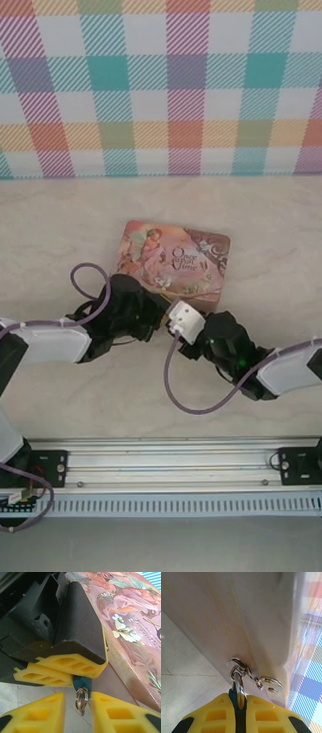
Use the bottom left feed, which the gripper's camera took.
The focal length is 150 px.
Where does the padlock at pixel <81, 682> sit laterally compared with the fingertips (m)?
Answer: right by 0.003 m
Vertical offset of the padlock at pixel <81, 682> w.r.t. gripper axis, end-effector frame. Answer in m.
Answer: up by 0.005 m
